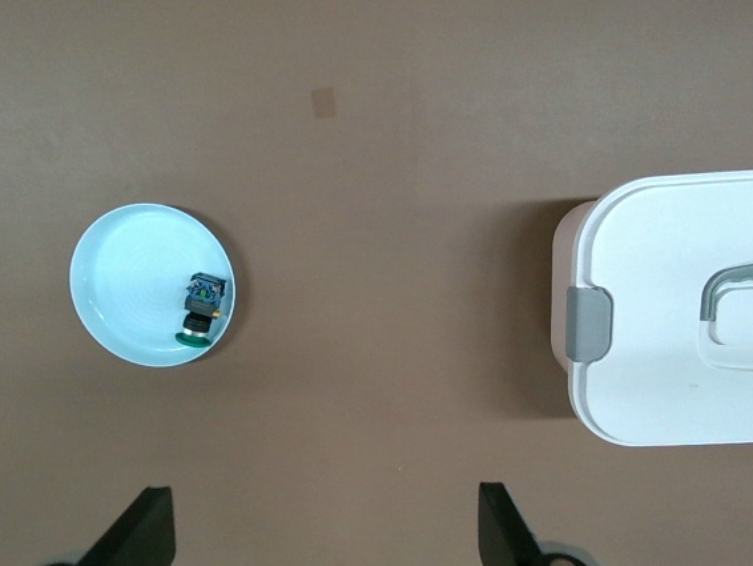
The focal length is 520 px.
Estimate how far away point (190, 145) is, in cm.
55.7
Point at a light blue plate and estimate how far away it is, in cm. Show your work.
Location: (135, 263)
Endpoints: (96, 340), (206, 230)
Apparent span = sqrt((206 - 96)^2 + (340 - 230)^2) = 156 px
Real span ≈ 18.3 cm
Depth = focal length * real span / apparent span = 520 * 18.3 / 156 = 61.0 cm
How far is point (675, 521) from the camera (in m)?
0.639
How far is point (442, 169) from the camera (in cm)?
55.8
